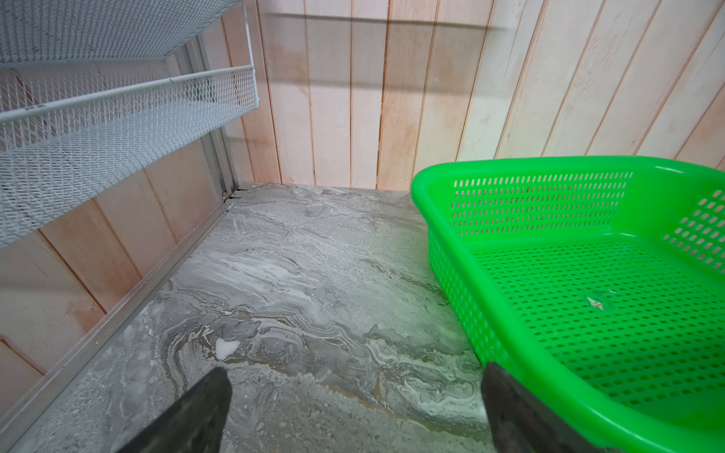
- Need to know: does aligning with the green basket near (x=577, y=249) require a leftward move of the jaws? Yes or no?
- No
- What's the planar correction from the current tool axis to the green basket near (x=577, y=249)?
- Right 28.6 centimeters / down 7.8 centimeters
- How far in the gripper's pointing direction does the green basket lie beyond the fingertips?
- 21.9 centimeters
